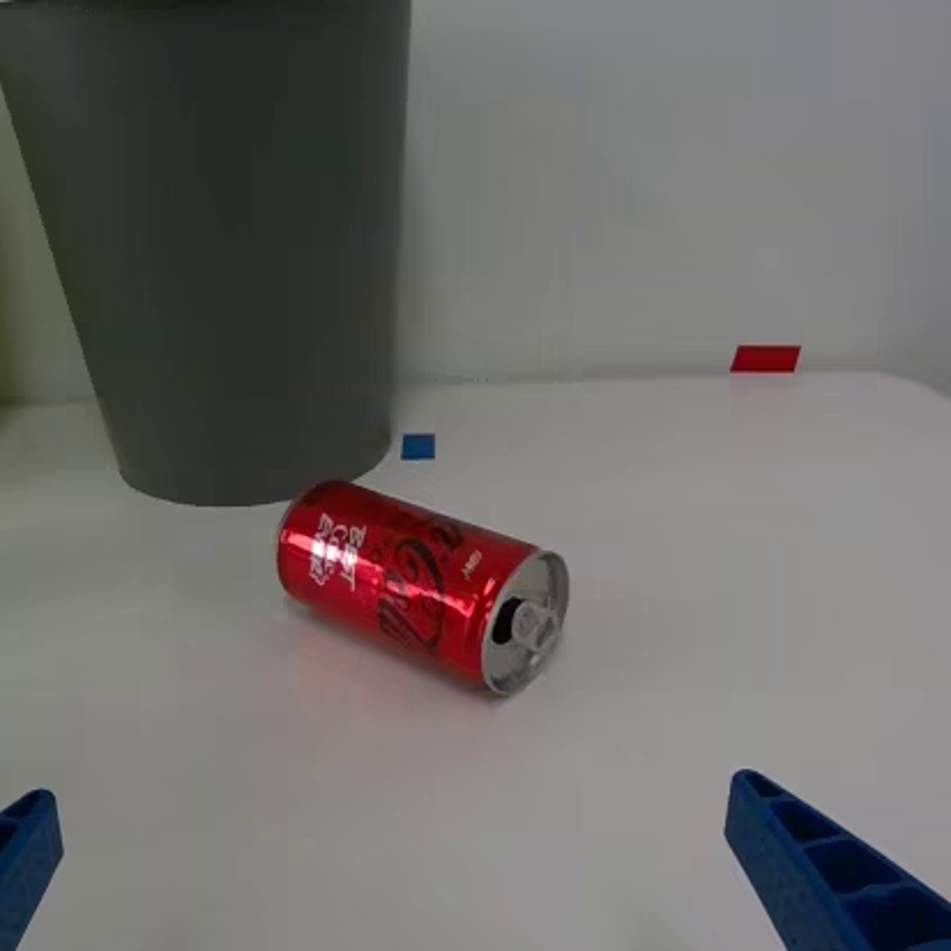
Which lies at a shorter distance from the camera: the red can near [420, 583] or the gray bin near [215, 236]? red can
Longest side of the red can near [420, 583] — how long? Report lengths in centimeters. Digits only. 11.5
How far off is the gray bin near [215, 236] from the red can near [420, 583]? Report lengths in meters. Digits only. 0.188
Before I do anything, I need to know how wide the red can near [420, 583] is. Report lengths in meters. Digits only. 0.051
